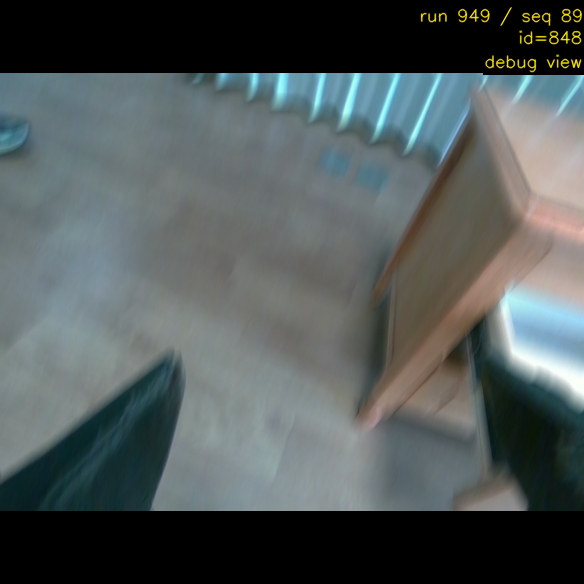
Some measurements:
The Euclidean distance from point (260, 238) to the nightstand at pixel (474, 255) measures 0.701 m.
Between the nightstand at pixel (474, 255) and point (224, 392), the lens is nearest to the nightstand at pixel (474, 255).
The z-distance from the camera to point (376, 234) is 1.187 m.
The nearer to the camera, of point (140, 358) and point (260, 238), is point (140, 358).
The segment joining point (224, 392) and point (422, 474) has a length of 0.398 m.
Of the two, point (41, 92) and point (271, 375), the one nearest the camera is point (271, 375).
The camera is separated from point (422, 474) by 0.664 m.
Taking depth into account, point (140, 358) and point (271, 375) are 0.258 m apart.
